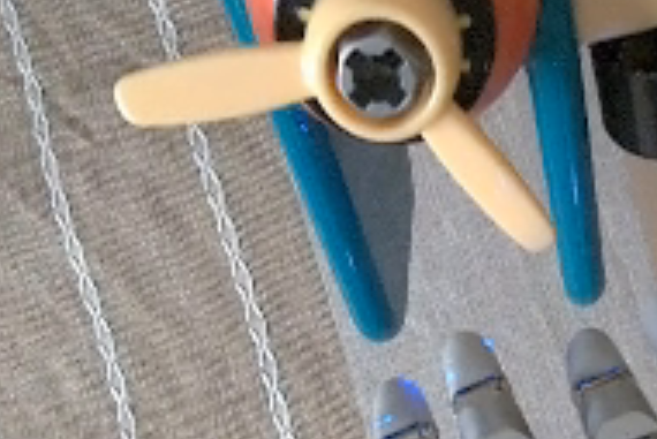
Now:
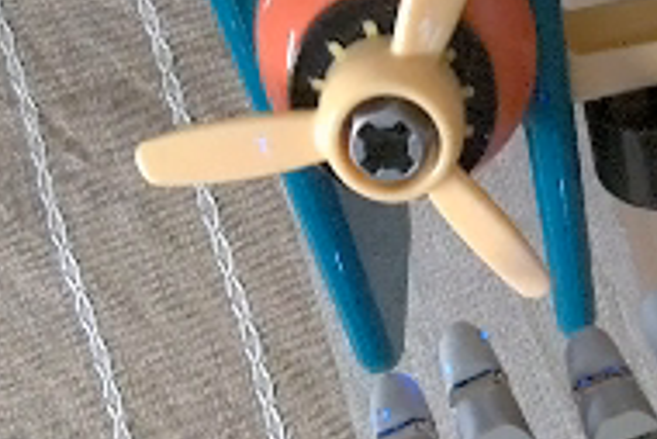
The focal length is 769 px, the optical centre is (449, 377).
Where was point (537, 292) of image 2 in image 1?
[541, 244]
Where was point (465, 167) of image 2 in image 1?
[461, 104]
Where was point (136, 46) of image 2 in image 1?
[138, 22]
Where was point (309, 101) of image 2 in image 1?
[296, 33]
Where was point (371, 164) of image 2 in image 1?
[361, 97]
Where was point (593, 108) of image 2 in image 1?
[600, 52]
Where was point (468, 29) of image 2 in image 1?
out of view
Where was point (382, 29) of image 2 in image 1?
out of view
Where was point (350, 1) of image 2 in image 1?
out of view
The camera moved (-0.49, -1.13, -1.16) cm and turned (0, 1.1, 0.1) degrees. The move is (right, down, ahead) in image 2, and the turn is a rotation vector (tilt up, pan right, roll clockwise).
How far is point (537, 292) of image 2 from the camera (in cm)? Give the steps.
Match in image 1: (541, 244)
Lens distortion: small, but non-square pixels can throw off triangulation
Depth by eye: about 22.5 cm
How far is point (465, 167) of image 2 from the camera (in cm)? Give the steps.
Match in image 1: (461, 104)
Lens distortion: small, but non-square pixels can throw off triangulation
Depth by eye: about 20.3 cm
